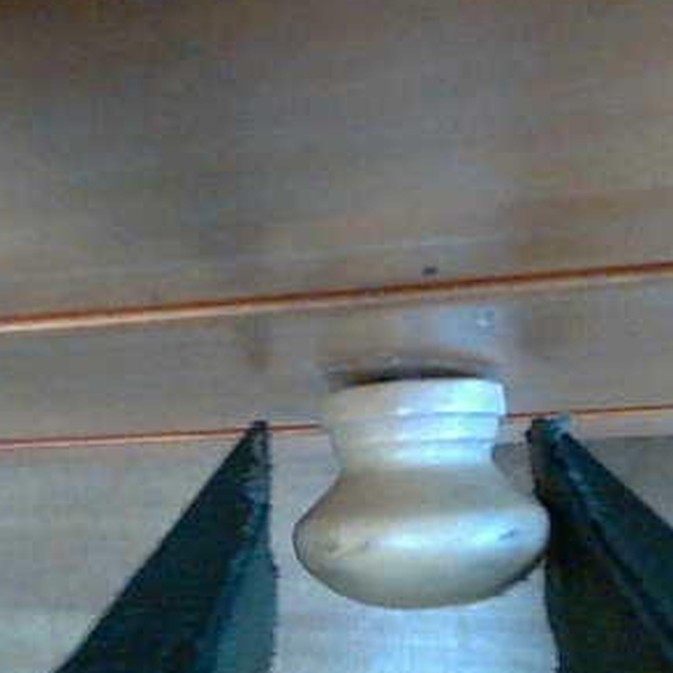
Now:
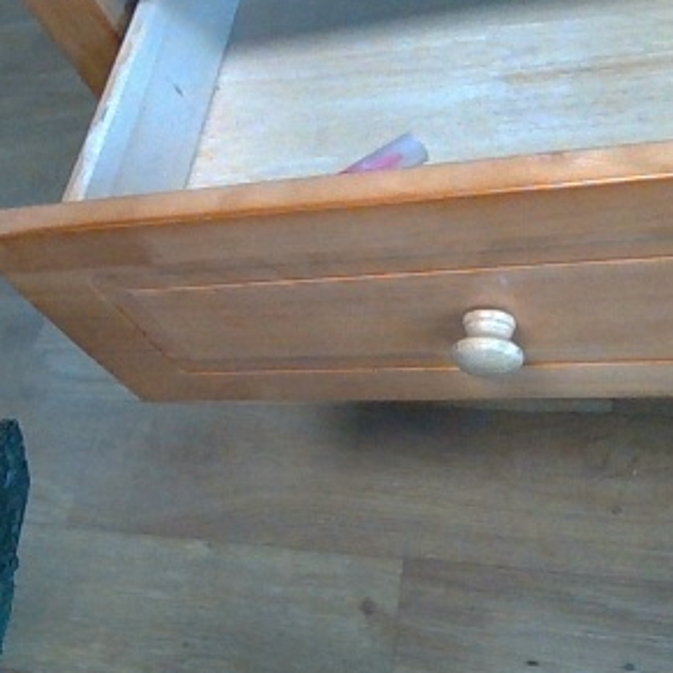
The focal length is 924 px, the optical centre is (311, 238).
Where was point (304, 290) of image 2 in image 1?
out of view
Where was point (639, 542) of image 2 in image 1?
hidden
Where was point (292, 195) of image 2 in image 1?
out of view
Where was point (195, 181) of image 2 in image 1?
out of view
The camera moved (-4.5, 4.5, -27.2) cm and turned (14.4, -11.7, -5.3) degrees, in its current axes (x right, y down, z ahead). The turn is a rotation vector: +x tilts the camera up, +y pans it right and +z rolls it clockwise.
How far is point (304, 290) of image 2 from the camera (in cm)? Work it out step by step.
Match in image 1: out of view, so can't triangulate
Depth by eye ≈ 33.5 cm
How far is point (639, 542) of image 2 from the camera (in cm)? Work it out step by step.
Match in image 1: hidden, so can't triangulate
Depth by eye ≈ 58.1 cm
